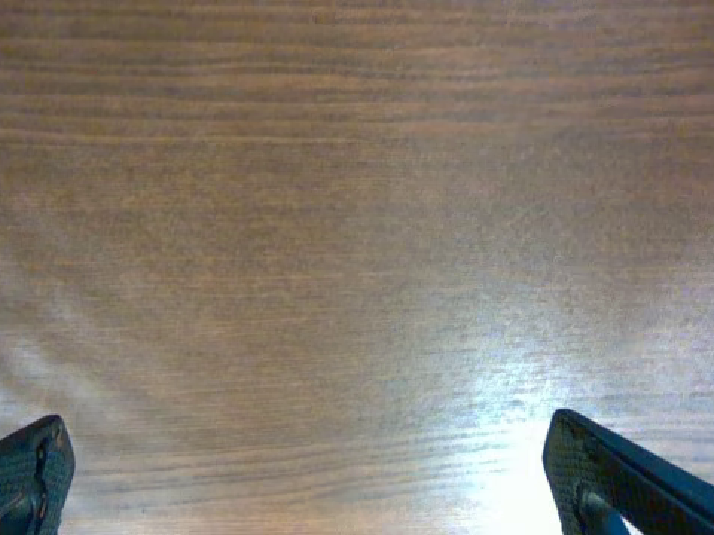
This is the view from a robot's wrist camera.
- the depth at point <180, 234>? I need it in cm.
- 18 cm
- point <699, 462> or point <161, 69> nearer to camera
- point <161, 69>
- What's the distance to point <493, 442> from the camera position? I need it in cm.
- 23 cm
